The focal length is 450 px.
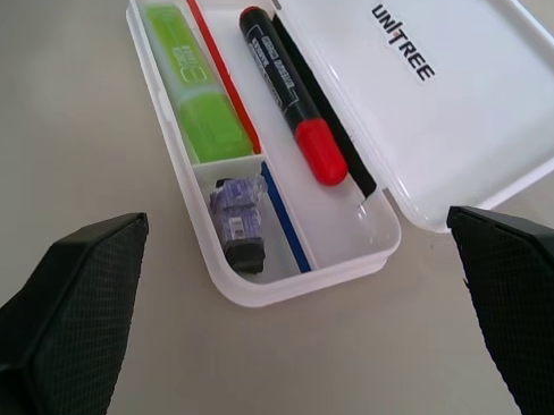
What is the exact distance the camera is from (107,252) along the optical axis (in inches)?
3.06

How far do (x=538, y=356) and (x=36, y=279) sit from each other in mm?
79

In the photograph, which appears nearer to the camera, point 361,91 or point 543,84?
point 543,84

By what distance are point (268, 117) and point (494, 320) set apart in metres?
0.181

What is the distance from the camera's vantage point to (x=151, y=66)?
22.5 centimetres

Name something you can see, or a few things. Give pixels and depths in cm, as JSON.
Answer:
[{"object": "red marker", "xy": [292, 99], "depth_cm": 23.4}, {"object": "lime-green highlighter", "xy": [192, 85], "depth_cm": 22.0}]

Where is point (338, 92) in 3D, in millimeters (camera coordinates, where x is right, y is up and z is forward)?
(34, 63, 244)

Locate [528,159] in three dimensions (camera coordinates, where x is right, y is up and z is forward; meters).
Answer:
(0.101, 0.019, 0.180)

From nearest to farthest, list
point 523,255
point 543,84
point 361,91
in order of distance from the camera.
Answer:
1. point 523,255
2. point 543,84
3. point 361,91

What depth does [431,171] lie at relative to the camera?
20.9cm

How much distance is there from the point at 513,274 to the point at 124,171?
17.2cm

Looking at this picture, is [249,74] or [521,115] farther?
[249,74]

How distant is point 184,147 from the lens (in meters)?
0.204

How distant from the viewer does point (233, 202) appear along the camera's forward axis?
0.637 ft

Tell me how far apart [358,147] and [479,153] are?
0.060 metres

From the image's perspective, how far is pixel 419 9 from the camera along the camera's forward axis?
0.701 feet

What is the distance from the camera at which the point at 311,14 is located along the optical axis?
0.260m

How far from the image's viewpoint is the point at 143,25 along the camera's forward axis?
0.239m
